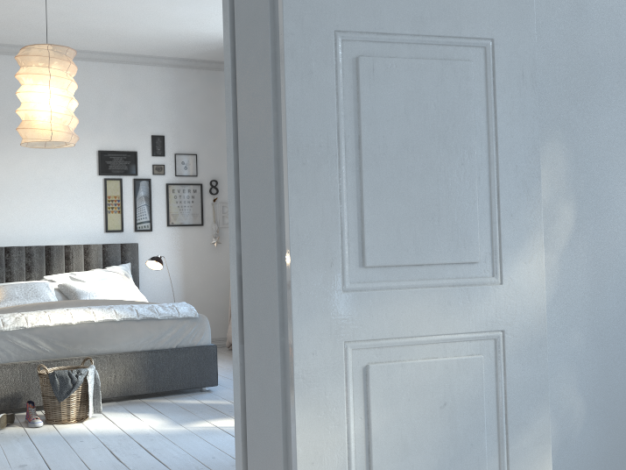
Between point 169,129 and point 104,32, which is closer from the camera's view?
point 104,32

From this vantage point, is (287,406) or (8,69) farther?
(8,69)

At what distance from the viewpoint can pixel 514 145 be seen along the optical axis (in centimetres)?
194

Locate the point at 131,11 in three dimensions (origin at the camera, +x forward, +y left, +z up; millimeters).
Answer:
(5924, 1398, 1718)

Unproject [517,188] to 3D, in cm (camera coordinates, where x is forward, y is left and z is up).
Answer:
(195, -51, 11)

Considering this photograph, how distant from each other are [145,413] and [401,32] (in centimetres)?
344

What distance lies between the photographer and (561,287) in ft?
7.31

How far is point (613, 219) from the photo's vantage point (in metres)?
2.33

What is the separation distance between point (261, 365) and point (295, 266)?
31 cm

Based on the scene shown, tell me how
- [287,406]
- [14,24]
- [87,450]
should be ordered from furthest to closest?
[14,24], [87,450], [287,406]

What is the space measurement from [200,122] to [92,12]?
192cm

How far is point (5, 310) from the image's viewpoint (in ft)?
17.8

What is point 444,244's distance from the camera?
1876 mm

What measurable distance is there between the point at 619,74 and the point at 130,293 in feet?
17.0

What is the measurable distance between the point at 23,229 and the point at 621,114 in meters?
5.69

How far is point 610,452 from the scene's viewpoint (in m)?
2.30

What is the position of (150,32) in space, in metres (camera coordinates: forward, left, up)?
(6.50, 1.38, 1.71)

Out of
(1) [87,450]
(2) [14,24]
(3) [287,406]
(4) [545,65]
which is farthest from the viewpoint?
(2) [14,24]

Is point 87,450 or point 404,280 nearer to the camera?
point 404,280

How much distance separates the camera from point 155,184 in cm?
740

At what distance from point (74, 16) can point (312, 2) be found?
4.73 m

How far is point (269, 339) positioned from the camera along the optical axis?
1.87m

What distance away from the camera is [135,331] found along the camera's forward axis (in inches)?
199
